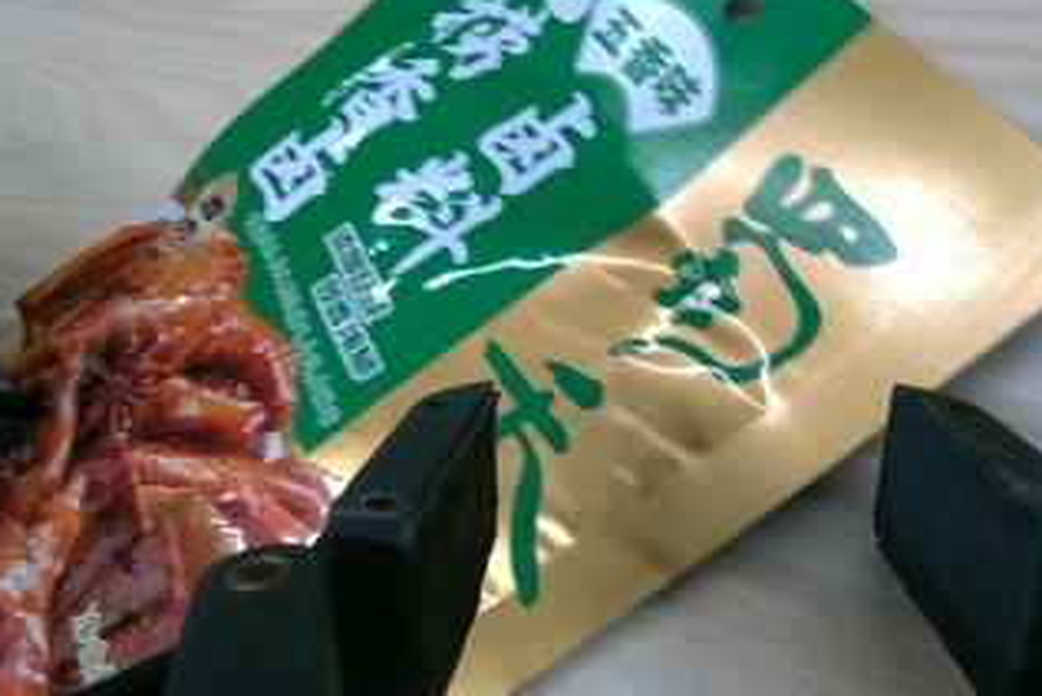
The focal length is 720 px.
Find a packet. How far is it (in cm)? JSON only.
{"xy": [647, 202], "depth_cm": 13.6}
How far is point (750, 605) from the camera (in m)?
0.117
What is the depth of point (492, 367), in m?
0.134
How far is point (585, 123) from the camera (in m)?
0.146
